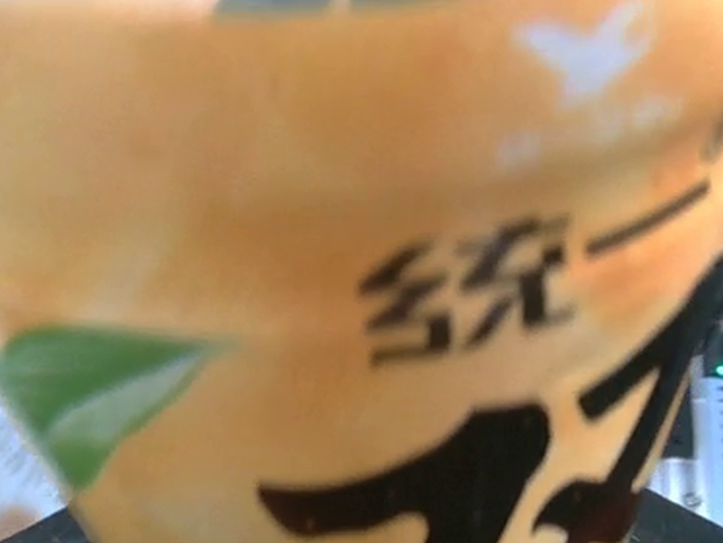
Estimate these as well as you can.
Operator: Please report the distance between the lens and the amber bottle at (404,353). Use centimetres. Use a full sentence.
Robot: The amber bottle at (404,353) appears at a camera distance of 5.2 cm.
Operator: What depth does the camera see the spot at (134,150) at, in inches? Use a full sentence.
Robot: From where the picture was taken, the spot at (134,150) is about 1.9 in away.
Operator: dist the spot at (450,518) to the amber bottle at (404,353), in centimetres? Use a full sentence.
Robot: The real-world distance between the spot at (450,518) and the amber bottle at (404,353) is approximately 1.6 cm.
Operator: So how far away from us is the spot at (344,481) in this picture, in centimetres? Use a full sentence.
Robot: From where the picture was taken, the spot at (344,481) is about 5.7 cm away.
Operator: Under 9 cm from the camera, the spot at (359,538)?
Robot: Yes.
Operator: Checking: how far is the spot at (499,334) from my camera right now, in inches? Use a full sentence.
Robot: In camera coordinates, the spot at (499,334) has a depth of 2.1 in.
